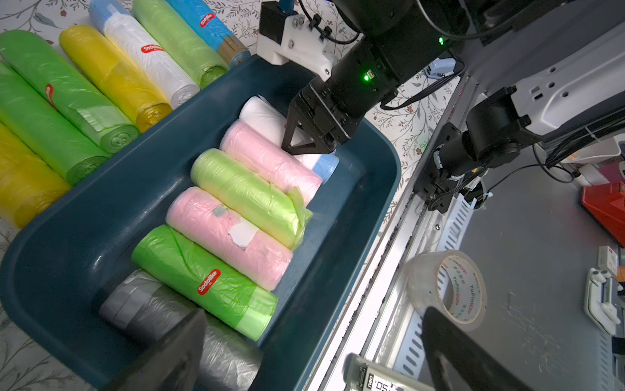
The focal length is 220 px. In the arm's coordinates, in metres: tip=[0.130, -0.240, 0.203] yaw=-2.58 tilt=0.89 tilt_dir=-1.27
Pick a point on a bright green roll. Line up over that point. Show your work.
Bright green roll: pixel (202, 281)
Where the gripper would land: (268, 301)
Offset right in the image ≈ -0.066 m
Offset up in the image ≈ 0.018 m
Image right, in the arm's axes = (cos(yaw), sin(yaw)) = (cos(-2.58), sin(-2.58)) = (-0.846, -0.533)
Image up, in the arm's axes = (-sin(yaw), cos(yaw)) = (0.533, -0.846)
Move = offset right × image right + offset up × image up = -0.066 × (-0.846, -0.533) + 0.018 × (0.533, -0.846) = (0.065, 0.020) m
Target = tip + move = (0.130, -0.240) + (0.065, 0.020) = (0.195, -0.220) m
Distance to move = √(0.065² + 0.020²) = 0.068 m
Lined up already (within 0.02 m)? 0.068 ≥ 0.02, so no
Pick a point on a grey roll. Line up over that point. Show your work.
Grey roll: pixel (152, 311)
Where the gripper would land: (268, 301)
Offset right in the image ≈ -0.102 m
Offset up in the image ≈ -0.007 m
Image right, in the arm's axes = (cos(yaw), sin(yaw)) = (cos(-2.58), sin(-2.58)) = (-0.846, -0.533)
Image up, in the arm's axes = (-sin(yaw), cos(yaw)) = (0.533, -0.846)
Move = offset right × image right + offset up × image up = -0.102 × (-0.846, -0.533) + (-0.007) × (0.533, -0.846) = (0.083, 0.060) m
Target = tip + move = (0.130, -0.240) + (0.083, 0.060) = (0.213, -0.180) m
Distance to move = √(0.083² + 0.060²) = 0.102 m
Lined up already (within 0.02 m)? 0.102 ≥ 0.02, so no
